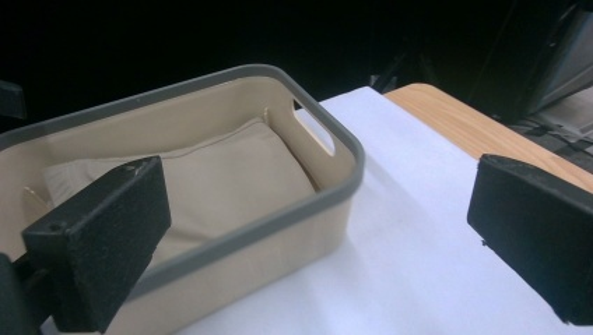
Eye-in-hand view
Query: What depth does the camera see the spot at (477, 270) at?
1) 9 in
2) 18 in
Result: 1
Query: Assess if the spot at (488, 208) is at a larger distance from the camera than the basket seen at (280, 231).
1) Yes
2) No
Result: 2
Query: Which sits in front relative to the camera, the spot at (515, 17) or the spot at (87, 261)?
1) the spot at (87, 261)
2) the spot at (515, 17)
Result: 1
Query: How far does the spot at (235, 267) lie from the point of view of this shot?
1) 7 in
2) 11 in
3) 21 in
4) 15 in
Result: 1
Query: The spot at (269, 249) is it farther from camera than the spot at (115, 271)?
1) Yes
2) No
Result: 1
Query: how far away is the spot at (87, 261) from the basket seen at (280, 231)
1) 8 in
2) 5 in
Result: 2
